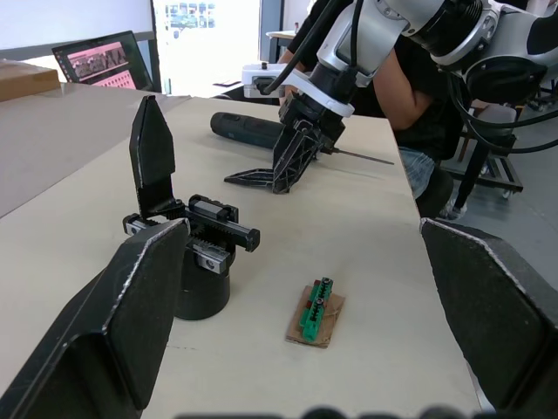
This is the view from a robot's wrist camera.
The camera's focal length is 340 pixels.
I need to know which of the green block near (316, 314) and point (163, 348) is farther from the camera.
The green block near (316, 314)
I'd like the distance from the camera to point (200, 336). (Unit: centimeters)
About 22.0 centimeters
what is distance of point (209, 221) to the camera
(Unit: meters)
About 0.212 meters
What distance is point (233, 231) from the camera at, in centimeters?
About 20.8 centimeters
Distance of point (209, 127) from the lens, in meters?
About 0.544 meters
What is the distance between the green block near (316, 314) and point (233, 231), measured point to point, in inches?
About 3.3 inches
